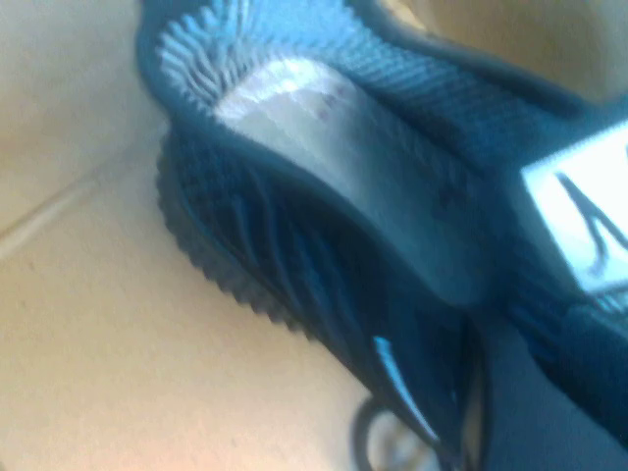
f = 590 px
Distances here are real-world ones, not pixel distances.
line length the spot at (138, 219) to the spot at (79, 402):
2.5 inches
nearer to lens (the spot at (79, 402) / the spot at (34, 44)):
The spot at (79, 402)
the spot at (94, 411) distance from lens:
7.5 inches
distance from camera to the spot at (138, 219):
8.1 inches
